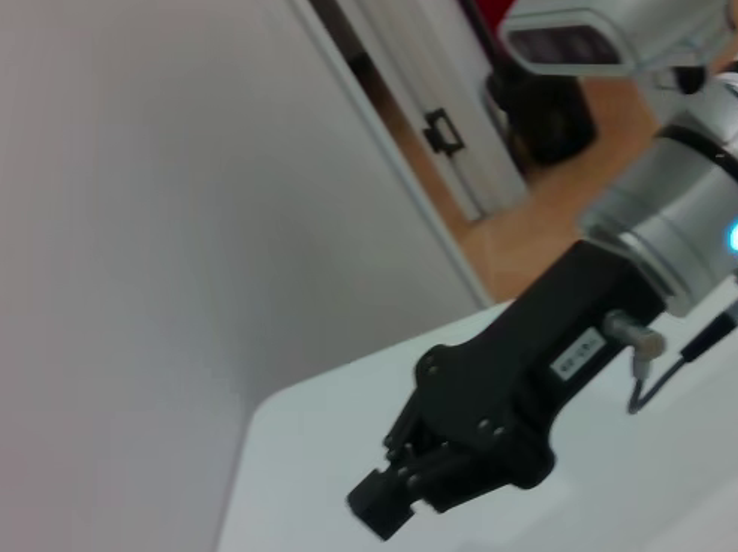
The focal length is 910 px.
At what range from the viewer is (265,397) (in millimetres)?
724

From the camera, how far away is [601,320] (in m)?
0.316

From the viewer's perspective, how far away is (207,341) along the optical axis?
677mm

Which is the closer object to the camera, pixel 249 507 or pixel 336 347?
pixel 249 507

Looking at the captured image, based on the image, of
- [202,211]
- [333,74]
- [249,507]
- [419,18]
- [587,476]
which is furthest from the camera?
[419,18]

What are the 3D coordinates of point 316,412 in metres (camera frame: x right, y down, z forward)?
(-0.037, 0.097, 0.642)

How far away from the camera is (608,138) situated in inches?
78.33

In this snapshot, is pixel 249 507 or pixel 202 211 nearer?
pixel 249 507

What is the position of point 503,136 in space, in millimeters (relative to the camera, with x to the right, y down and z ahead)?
(301, -312, 2062)

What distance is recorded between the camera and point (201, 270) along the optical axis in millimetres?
709

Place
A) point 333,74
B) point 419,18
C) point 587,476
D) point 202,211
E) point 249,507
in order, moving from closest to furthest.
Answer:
point 587,476 → point 249,507 → point 202,211 → point 333,74 → point 419,18

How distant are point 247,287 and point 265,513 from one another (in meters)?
0.235

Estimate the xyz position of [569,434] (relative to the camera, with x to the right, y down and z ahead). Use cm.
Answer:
(11.0, 8.7, 50.3)

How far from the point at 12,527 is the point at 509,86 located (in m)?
1.714

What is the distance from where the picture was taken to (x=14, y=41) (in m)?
0.600

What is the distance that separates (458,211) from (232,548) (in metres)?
1.588

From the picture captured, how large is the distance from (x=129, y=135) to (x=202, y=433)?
0.232 metres

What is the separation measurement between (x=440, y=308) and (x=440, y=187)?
3.278ft

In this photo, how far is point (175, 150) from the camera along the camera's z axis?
74.2cm

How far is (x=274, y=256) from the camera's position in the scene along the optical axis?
83.6cm

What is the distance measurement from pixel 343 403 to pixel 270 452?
0.062 metres

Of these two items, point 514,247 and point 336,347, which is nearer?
point 336,347

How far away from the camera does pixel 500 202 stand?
204.1 centimetres
